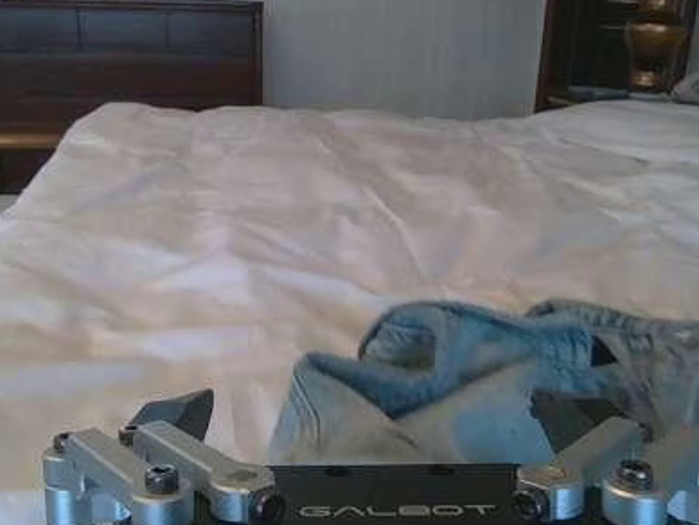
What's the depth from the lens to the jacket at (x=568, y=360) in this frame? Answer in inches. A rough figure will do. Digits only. 16
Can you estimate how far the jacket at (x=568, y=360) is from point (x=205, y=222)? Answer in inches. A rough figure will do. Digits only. 18
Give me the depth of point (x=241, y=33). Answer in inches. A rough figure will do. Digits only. 117
